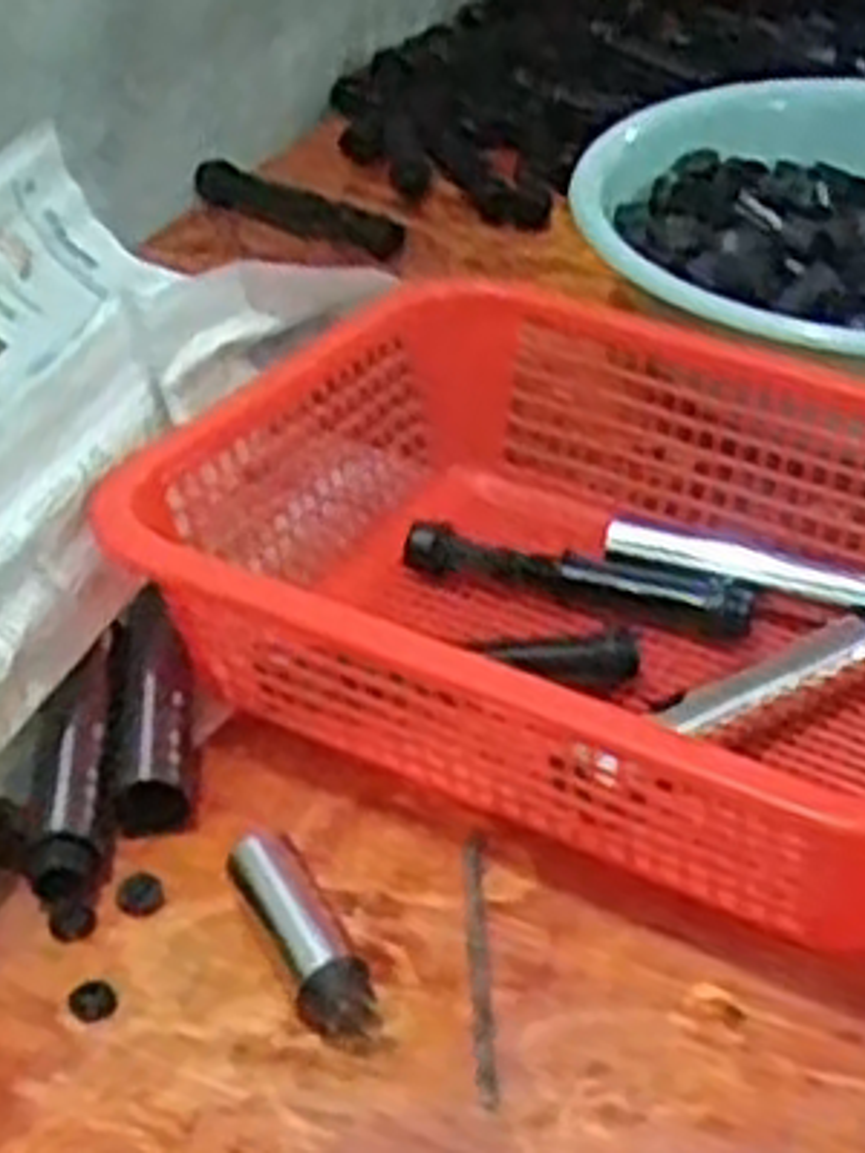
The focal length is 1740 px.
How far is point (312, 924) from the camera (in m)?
0.56
